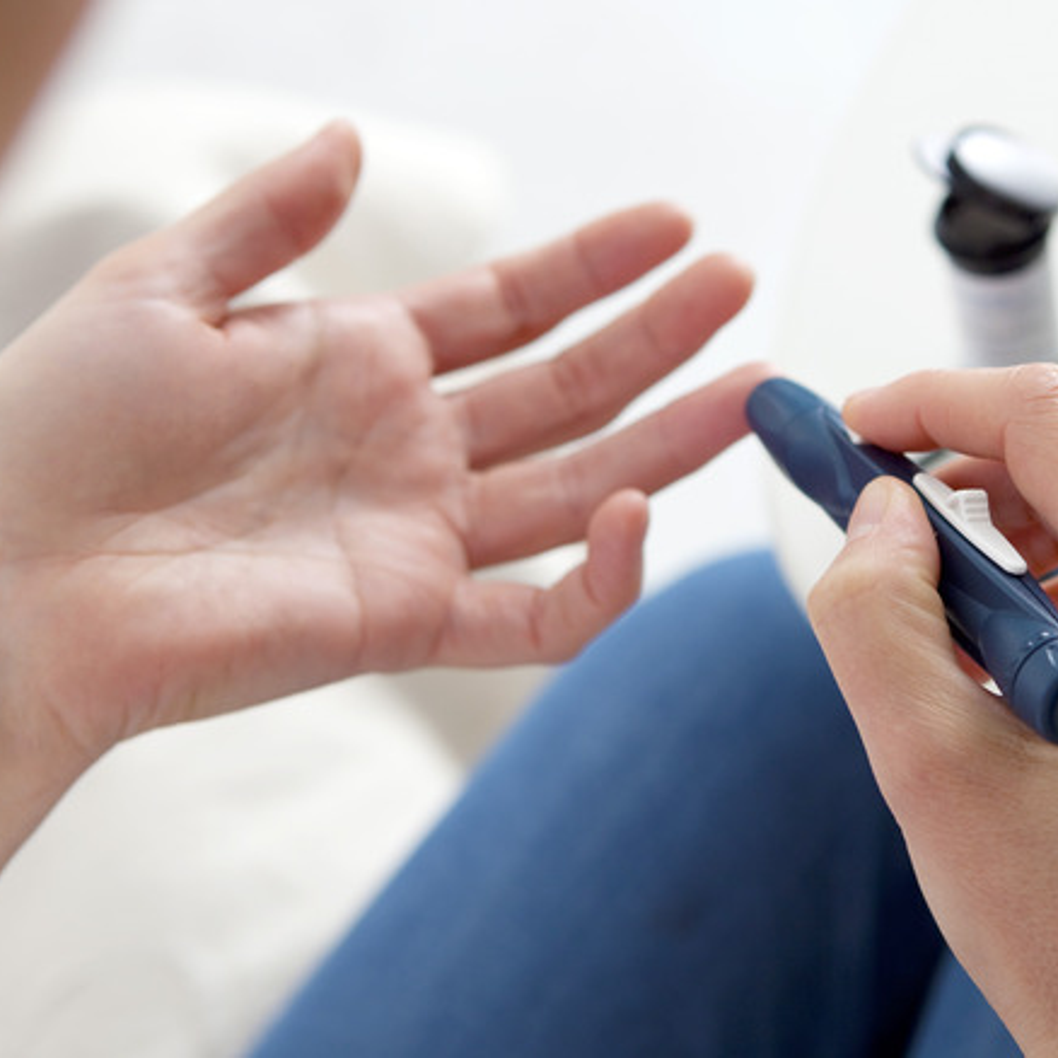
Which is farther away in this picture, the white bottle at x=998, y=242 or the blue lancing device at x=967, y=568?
The white bottle.
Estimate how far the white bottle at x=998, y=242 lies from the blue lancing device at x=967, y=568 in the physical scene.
Best guess: 13 cm.
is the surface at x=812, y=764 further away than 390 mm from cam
yes
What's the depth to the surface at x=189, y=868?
Somewhere near 72 cm.
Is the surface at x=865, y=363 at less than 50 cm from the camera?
no
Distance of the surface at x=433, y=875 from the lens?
Depth: 69 cm.
